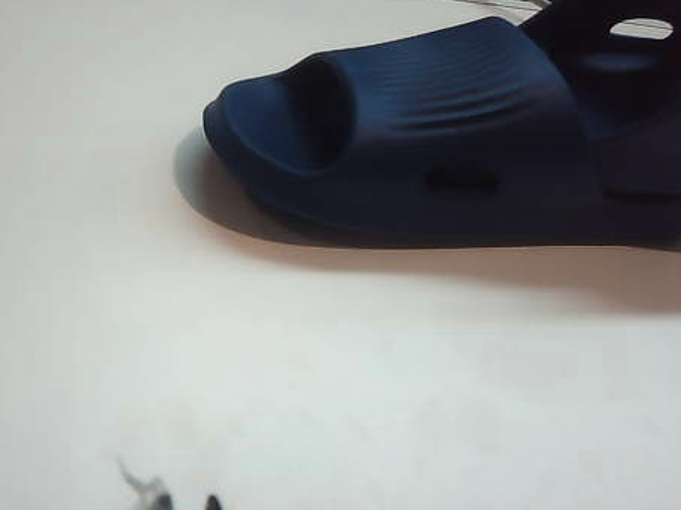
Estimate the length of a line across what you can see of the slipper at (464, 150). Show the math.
Physical size ≈ 10.0 cm
Edges: (463, 24), (465, 240)
Size in pixels = √((465 − 463)² + (240 − 24)²) = 216 px
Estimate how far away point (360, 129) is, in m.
0.276
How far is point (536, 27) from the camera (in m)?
0.352
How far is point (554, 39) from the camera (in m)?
0.355
